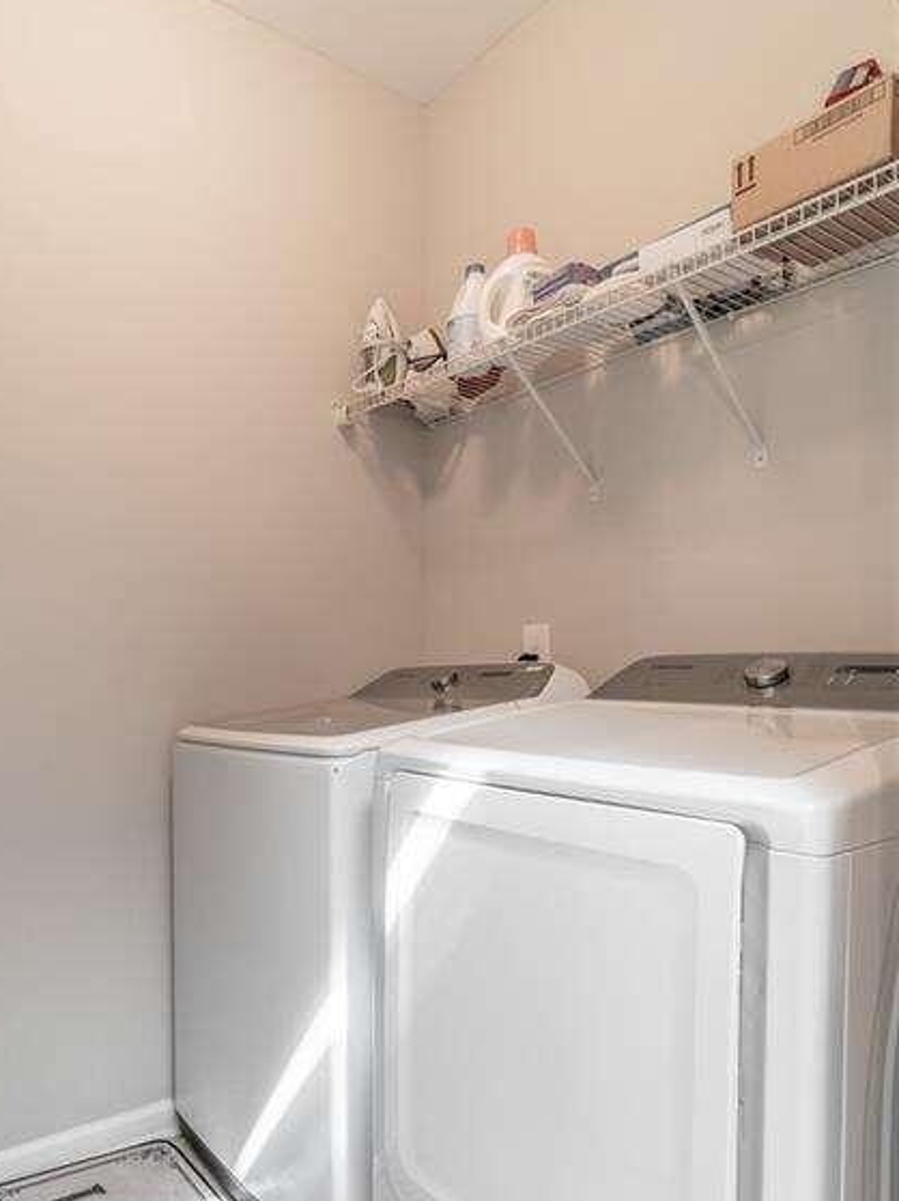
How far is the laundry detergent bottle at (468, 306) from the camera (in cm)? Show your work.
Endpoints: (467, 265), (461, 359)
Physical size ~ 22.5 cm
Apparent size = sqrt((467 - 461)**2 + (359 - 265)**2) = 94 px
Focal length ~ 840 px
Depth = focal length * physical size / apparent size = 840 * 22.5 / 94 = 201.1 cm
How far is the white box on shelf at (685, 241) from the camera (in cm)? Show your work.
Endpoints: (638, 267), (731, 222)
Physical size ~ 18.6 cm
Apparent size = sqrt((731 - 638)**2 + (267 - 222)**2) = 103 px
Depth = focal length * physical size / apparent size = 840 * 18.6 / 103 = 151.7 cm
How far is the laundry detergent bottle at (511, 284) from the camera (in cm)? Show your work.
Endpoints: (537, 233), (484, 338)
Physical size ~ 27.0 cm
Apparent size = sqrt((537 - 484)**2 + (338 - 233)**2) = 118 px
Depth = focal length * physical size / apparent size = 840 * 27.0 / 118 = 192.2 cm
